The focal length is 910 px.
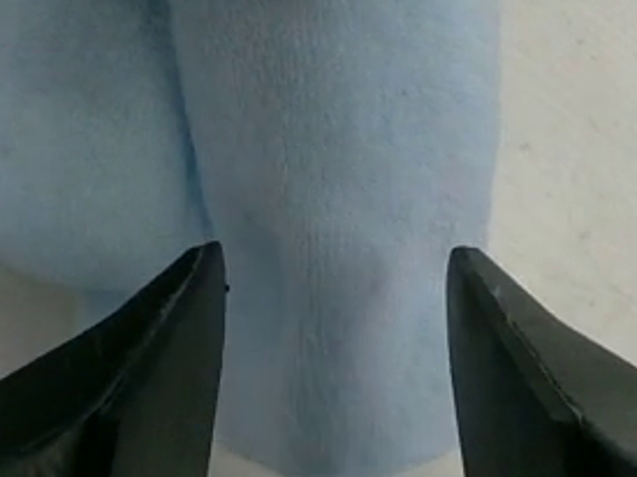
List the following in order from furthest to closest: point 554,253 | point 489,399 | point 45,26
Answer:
point 554,253, point 45,26, point 489,399

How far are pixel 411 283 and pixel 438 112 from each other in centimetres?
3.6

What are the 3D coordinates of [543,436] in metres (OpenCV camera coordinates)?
(0.020, 0.018, 0.083)

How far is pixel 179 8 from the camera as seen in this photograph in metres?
0.194

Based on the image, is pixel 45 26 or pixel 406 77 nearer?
pixel 406 77

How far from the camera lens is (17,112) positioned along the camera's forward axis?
213 mm

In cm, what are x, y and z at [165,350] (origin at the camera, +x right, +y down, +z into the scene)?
(-1.7, 1.2, 10.4)

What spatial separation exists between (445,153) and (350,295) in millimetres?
36

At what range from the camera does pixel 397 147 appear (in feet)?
0.613

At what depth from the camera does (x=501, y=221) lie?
0.246 m

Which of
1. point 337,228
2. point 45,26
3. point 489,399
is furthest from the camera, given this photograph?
point 45,26

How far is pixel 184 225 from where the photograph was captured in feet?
0.711

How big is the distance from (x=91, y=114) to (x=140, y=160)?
0.016m

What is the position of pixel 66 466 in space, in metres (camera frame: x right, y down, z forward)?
(-0.019, 0.017, 0.070)

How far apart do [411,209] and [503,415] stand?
9.0 cm

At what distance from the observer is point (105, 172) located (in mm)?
214

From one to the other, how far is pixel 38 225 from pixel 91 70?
0.038 metres

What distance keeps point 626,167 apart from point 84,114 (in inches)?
5.80

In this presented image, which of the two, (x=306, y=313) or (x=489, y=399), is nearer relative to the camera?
(x=489, y=399)

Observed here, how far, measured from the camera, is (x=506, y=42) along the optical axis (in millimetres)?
244

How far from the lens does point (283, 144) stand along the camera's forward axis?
0.610 feet

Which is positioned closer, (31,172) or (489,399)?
(489,399)

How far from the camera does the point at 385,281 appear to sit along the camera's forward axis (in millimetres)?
188
